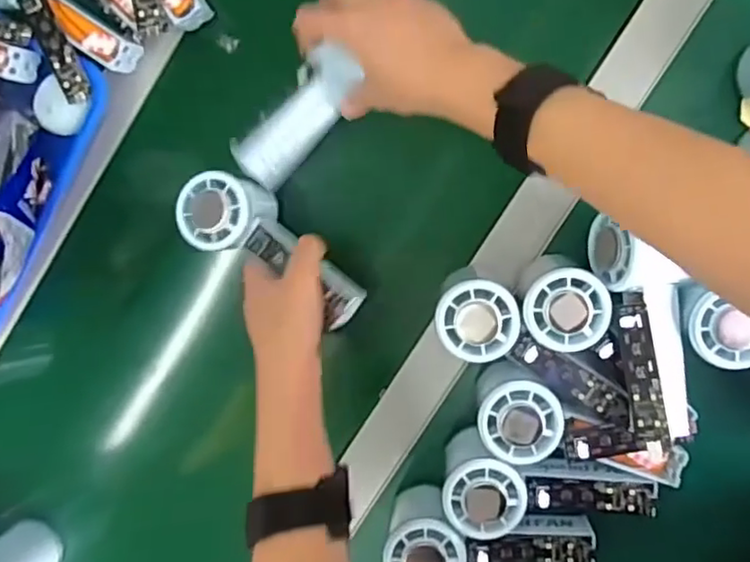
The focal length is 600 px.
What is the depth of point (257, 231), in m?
0.431
